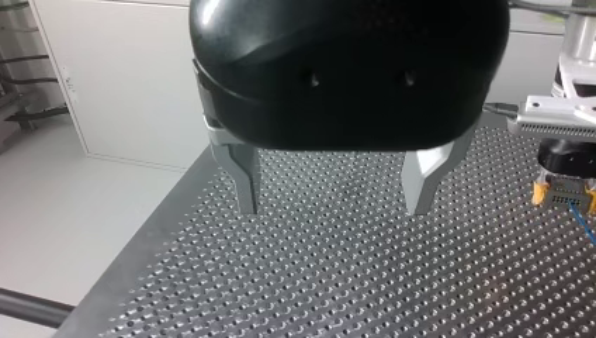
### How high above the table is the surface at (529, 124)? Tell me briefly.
Its height is 21.7 cm.

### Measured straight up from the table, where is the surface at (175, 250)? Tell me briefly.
Its height is 0.0 cm.

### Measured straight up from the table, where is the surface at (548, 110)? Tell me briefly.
Its height is 23.1 cm.

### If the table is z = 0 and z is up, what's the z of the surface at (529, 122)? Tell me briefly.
Its height is 22.0 cm.

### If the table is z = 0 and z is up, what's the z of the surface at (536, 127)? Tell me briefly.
Its height is 21.3 cm.

